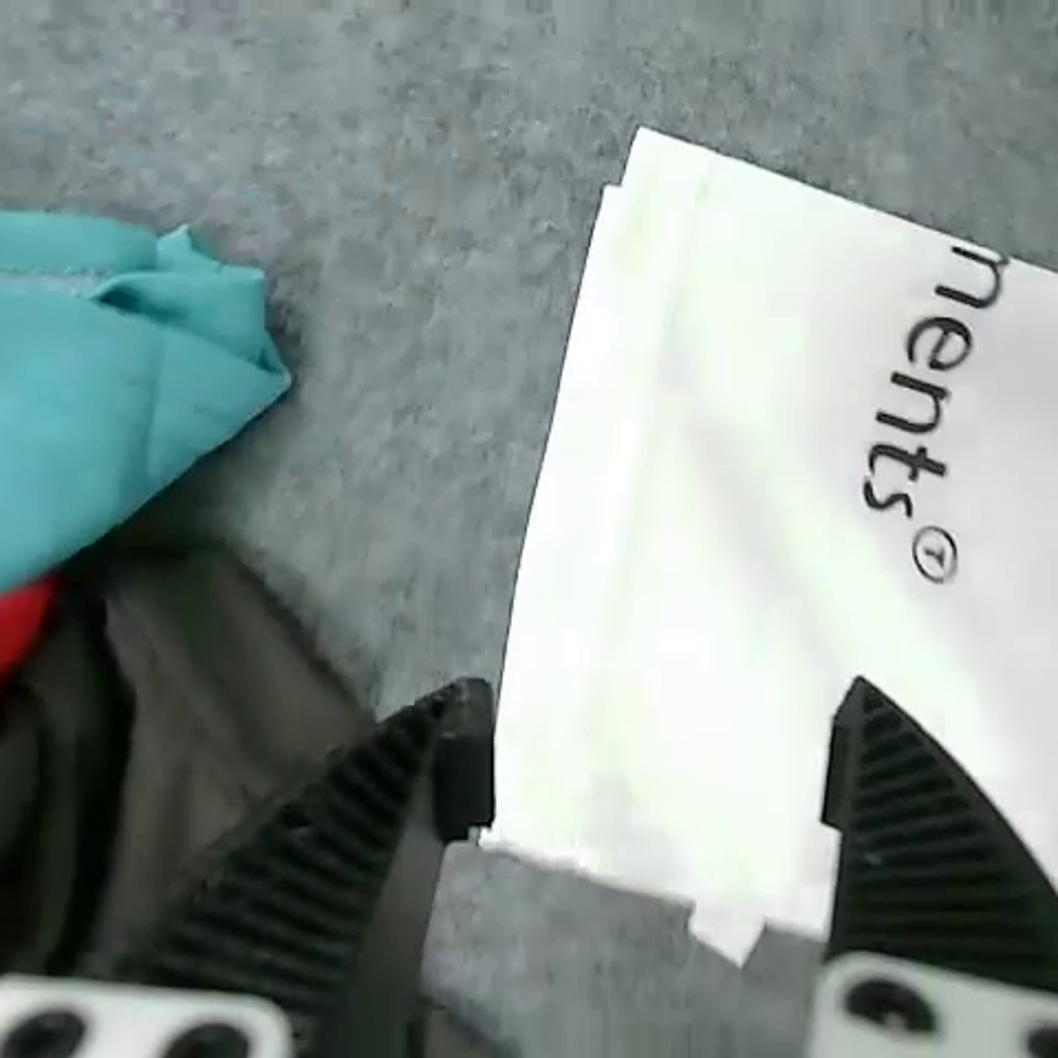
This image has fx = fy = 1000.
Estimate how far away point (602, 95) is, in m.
0.202
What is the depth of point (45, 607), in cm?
18.0
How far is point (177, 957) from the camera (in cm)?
8.0
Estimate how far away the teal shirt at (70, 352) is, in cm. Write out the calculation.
Physical size ≈ 6.4 cm
Opposite edges: (70, 214), (70, 556)
Size in pixels = 556 − 214 = 342 px
Depth = focal length × physical size / size in pixels = 1000 × 6.4 / 342 = 18.7 cm
